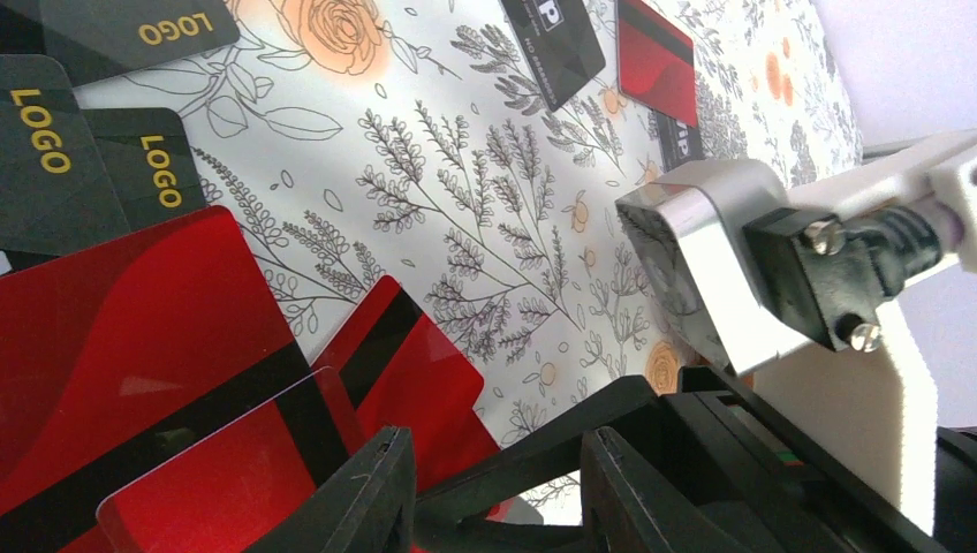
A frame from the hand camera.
- Which way to the black VIP credit card at column 568, row 72 from the tool tip, left or right?
= right
- Estimate the left/right move needed to align the gripper with the thin black credit card at column 62, row 216. Use metres. Just the number. Positive means right.
= -0.082
- How far must you still advance to be level with the thin black credit card at column 62, row 216? Use metres. Just the number.
= 0.016
- Is the black VIP credit card at column 568, row 72 still farther away than 0.3m along the line the tool tip is pointing? Write 1 for yes and 0 for no.
= 0
- Seen from my wrist camera, is the thin black credit card at column 62, row 216 above or below my line, and how far? Use metres. Just the number. Count down as positive.
= -0.042
